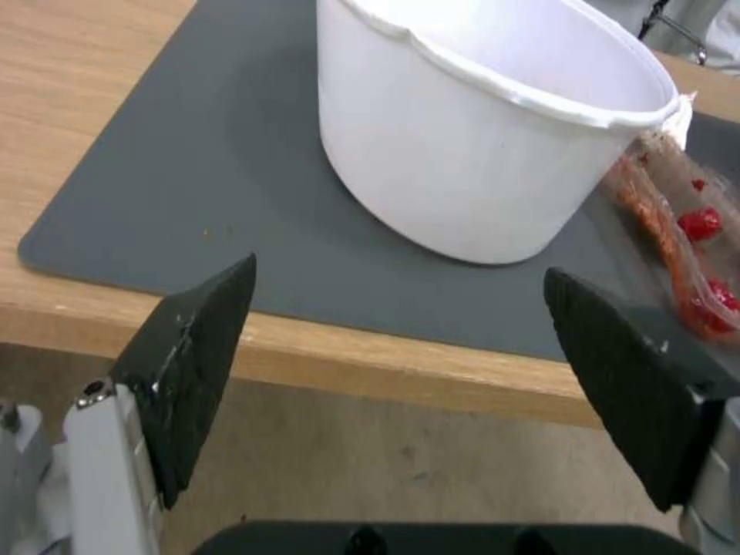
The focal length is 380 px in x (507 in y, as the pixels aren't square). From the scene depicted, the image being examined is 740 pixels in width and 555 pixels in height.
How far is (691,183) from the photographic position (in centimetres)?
33.7

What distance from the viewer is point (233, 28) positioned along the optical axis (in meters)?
0.36

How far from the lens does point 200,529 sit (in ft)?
2.50

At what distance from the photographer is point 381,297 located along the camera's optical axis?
21.2 centimetres

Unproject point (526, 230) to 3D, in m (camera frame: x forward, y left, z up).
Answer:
(0.228, -0.096, 0.022)

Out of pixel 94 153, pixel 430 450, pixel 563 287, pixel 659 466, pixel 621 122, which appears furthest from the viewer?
pixel 430 450

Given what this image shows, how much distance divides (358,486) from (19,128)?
80.1 cm

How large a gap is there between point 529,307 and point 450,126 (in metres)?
0.10

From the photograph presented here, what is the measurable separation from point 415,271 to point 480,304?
42 mm

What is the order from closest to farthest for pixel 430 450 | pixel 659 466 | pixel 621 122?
1. pixel 659 466
2. pixel 621 122
3. pixel 430 450

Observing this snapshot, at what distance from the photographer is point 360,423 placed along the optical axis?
3.150ft

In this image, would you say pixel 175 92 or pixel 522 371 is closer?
pixel 522 371

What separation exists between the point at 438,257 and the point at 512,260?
2.01 inches

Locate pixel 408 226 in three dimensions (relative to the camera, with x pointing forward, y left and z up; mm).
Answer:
(236, -25, 25)

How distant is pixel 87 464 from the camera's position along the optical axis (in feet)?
0.21

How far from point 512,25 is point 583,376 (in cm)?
28.8

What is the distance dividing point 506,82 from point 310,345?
12.9 cm

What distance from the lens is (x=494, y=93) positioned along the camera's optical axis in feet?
0.55

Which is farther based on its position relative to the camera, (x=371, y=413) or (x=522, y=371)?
(x=371, y=413)

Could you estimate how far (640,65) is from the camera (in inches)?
9.74

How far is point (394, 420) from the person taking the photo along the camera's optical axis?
98.3cm

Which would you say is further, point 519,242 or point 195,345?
point 519,242

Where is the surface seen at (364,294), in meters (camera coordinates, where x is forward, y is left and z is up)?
(0.211, 0.002, -0.006)
